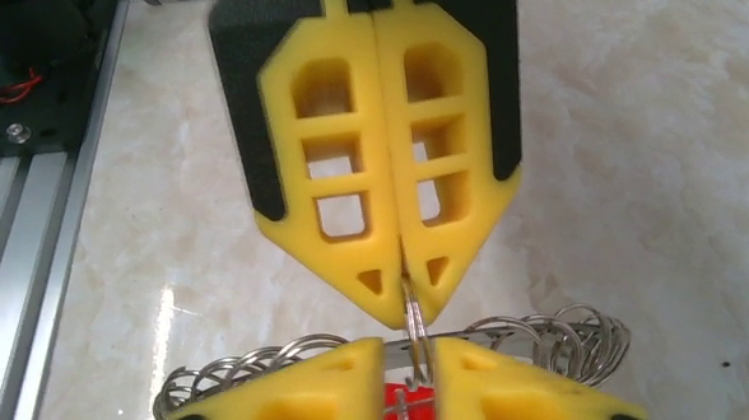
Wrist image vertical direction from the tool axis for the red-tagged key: down
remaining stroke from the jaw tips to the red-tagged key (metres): 0.101
